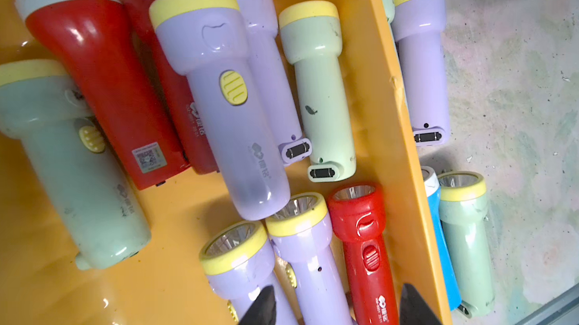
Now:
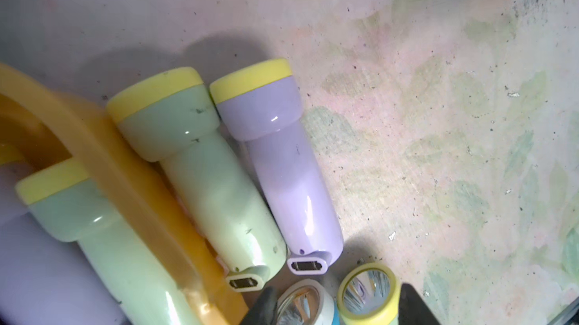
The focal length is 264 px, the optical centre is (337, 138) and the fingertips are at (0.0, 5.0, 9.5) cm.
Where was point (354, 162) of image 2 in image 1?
[453, 91]
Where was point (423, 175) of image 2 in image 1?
[498, 118]
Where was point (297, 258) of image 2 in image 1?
[420, 131]
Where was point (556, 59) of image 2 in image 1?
out of view
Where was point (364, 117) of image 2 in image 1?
[465, 60]
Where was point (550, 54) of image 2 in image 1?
out of view
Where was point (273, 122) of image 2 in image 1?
[427, 26]
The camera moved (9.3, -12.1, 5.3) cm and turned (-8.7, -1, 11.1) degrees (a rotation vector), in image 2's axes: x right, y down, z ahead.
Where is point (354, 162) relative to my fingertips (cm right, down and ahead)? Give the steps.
In image 1: (453, 91)
Lens distortion: small
With the camera's turn undone = (453, 91) rotated by (8.7, 1, -11.1) degrees = (448, 24)
Disparity in y = 24 - 162 = -138 px
Pixels from centre = 24 - 138 = -114 px
Depth = (focal length · move down - pixels from centre · move ahead) / disparity = (264 · (-12.1) - (-114) · 5.3) / (-138) = (-3194.4 - (-604.2)) / (-138) = -2590.2 / (-138) = 18.8 cm
Right of the camera = (x - centre x) · depth / focal length = (354 - 337) · 18.8 / 264 = 1.2 cm
Down from the camera = (y - centre y) · depth / focal length = (162 - 138) · 18.8 / 264 = 1.7 cm
From the fingertips = (right, down, depth) - fingertips = (1.2, 1.7, 18.8) - (0.0, 5.0, 9.5) = (1.2, -3.3, 9.3) cm
Between the fingers? no
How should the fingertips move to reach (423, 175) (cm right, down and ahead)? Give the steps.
In image 1: (498, 118)
Lens distortion: small
With the camera's turn undone = (498, 118) rotated by (8.7, 1, -11.1) degrees = (499, 44)
Disparity in y = 44 - 175 = -131 px
Pixels from centre = 44 - 138 = -94 px
Depth = (focal length · move down - pixels from centre · move ahead) / disparity = (264 · (-12.1) - (-94) · 5.3) / (-131) = (-3194.4 - (-498.2)) / (-131) = -2696.2 / (-131) = 20.6 cm
Right of the camera ≈ 6.7 cm
Down from the camera ≈ 2.6 cm
From the fingertips = (right, down, depth) - fingertips = (6.7, 2.6, 20.6) - (0.0, 5.0, 9.5) = (6.7, -2.4, 11.1) cm
Between the fingers? no
